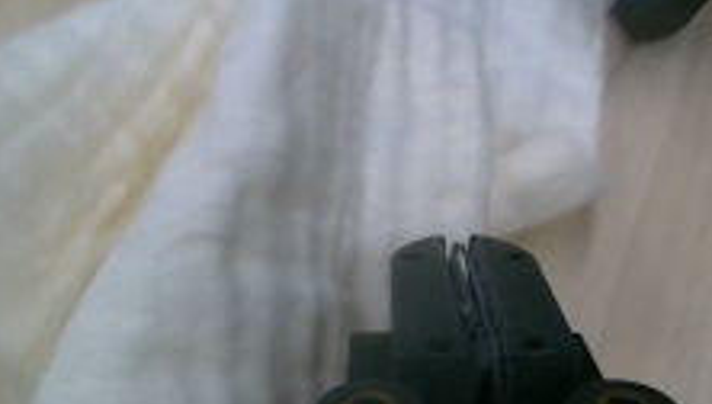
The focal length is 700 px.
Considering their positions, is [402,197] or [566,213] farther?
[566,213]

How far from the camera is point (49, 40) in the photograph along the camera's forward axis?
132mm

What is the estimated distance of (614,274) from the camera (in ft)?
0.466

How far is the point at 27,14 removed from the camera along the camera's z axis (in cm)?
16.2

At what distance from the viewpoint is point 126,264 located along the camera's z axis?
0.093 m

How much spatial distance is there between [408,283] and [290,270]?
0.059ft

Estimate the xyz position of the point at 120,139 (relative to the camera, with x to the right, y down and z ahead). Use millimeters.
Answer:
(-40, -10, 121)

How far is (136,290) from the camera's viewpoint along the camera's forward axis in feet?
0.296

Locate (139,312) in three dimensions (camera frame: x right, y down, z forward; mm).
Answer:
(-27, 14, 89)

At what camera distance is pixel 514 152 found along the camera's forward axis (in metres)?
0.145

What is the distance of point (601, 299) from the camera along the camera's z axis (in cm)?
13.8

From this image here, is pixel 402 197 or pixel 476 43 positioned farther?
pixel 476 43

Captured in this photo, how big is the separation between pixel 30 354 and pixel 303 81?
6.1 centimetres

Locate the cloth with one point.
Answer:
[113, 235]

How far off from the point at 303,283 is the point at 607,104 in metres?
0.101

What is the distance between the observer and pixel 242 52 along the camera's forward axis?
4.83 inches

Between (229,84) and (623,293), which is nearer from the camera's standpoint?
(229,84)

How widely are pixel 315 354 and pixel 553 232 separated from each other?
0.066m
